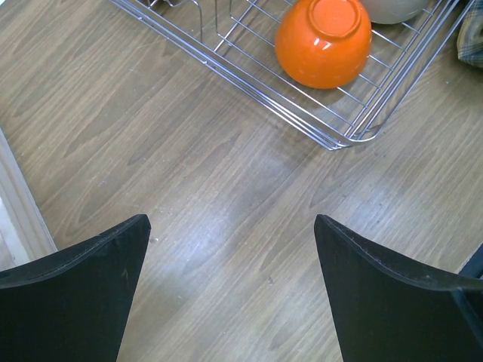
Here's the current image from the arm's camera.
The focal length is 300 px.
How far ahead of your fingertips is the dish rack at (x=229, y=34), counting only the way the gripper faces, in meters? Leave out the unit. 0.333
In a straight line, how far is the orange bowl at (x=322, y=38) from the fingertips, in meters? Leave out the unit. 0.256
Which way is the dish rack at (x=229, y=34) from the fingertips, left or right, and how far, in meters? 0.013 to the left
